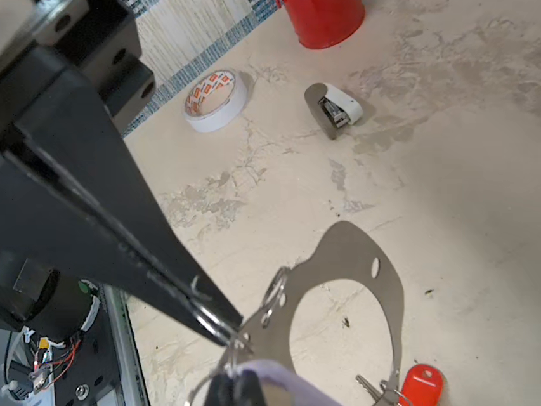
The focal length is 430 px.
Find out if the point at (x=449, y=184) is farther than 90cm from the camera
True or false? false
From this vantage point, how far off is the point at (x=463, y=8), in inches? 18.6
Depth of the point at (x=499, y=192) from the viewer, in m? 0.356
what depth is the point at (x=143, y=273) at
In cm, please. 11.8
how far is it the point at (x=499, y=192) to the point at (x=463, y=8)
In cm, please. 22.7
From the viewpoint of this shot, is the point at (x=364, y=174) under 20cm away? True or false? false
